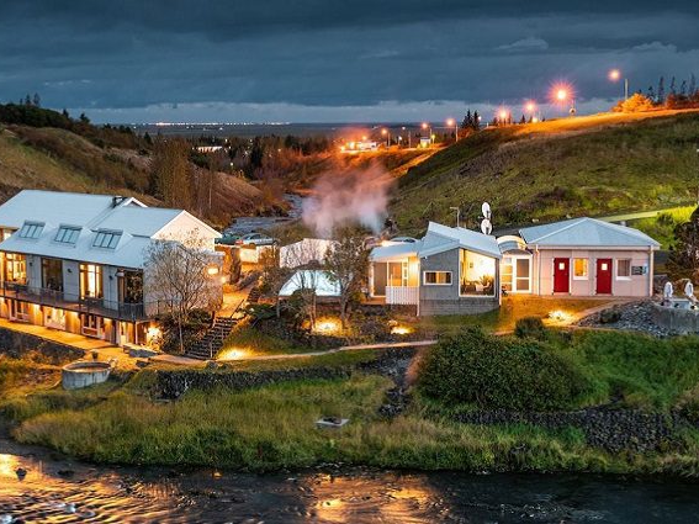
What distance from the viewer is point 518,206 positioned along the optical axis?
216 feet

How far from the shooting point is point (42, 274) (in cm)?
4814

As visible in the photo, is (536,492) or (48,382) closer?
(536,492)

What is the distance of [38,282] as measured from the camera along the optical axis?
4827 cm

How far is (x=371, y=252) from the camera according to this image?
43.6m

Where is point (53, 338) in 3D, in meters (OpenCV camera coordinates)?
(-13.64, 3.53, 43.66)

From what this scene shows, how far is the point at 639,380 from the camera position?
34.4 m

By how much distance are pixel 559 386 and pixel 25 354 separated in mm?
24434

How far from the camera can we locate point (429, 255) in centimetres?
4151

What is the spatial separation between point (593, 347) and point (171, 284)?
57.6ft

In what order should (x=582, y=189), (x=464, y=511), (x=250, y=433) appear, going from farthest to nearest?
(x=582, y=189), (x=250, y=433), (x=464, y=511)

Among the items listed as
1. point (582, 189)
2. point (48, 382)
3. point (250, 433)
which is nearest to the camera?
point (250, 433)

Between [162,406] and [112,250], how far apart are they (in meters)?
12.7

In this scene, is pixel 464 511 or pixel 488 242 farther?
pixel 488 242

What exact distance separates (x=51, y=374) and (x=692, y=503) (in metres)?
25.7

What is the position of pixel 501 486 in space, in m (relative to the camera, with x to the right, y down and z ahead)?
(4.64, 6.86, 29.12)

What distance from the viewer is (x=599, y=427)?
103 ft

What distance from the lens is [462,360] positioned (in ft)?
111

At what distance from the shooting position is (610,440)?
1226 inches

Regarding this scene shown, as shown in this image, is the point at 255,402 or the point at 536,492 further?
the point at 255,402

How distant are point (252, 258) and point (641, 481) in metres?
29.1

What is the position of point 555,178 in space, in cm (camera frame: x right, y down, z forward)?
(1610, -656, 7449)

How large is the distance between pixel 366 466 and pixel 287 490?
314cm
